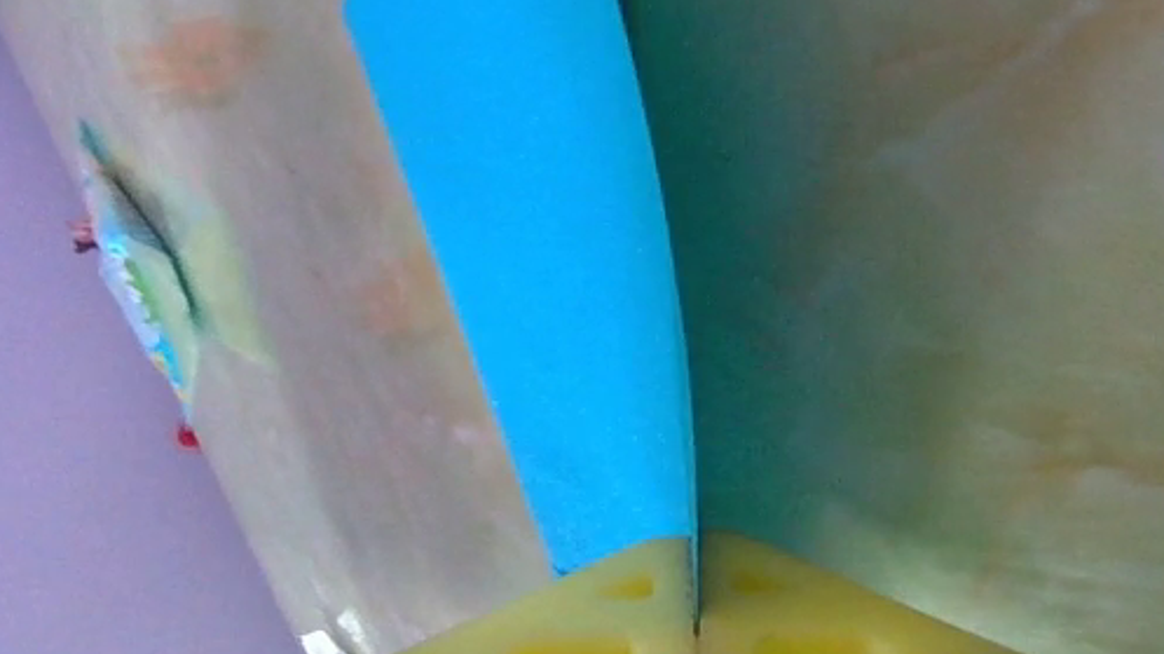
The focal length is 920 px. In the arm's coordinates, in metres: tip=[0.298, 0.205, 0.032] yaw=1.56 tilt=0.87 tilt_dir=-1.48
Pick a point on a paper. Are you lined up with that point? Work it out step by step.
Paper: pixel (530, 195)
Going straight down, the gripper lands at: (828, 480)
Offset right in the picture ~ -0.049 m
Offset up in the picture ~ 0.020 m
Picture right, in the arm's axes = (cos(yaw), sin(yaw)) = (cos(1.56), sin(1.56)) = (0.011, 1.000)
Picture up, in the arm's axes = (-sin(yaw), cos(yaw)) = (-1.000, 0.011)
Move = offset right * picture right + offset up * picture up = -0.049 * (0.011, 1.000) + 0.020 * (-1.000, 0.011) = (-0.021, -0.049) m
Goal = tip + move = (0.298, 0.205) + (-0.021, -0.049) = (0.277, 0.156) m
Distance to move = sqrt((-0.021)**2 + (-0.049)**2) = 0.053 m
Lined up (within 0.02 m)? 0.053 >= 0.02, so no
